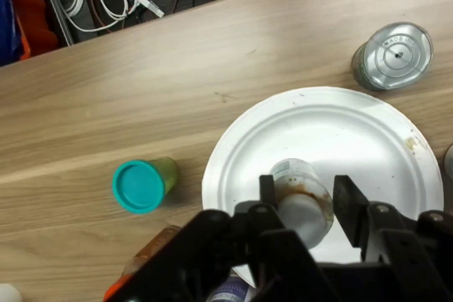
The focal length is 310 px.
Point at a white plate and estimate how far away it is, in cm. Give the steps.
Position in the image: (329, 126)
Opposite edges: (214, 149), (433, 154)
Size in the image = sqrt((433 - 214)^2 + (154 - 149)^2) = 219 px
Actual size: about 19.2 cm
Distance = focal length * actual size / size in the image = 310 * 19.2 / 219 = 27.2 cm
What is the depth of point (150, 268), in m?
0.091
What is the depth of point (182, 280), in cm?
8.9
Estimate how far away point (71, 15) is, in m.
1.475
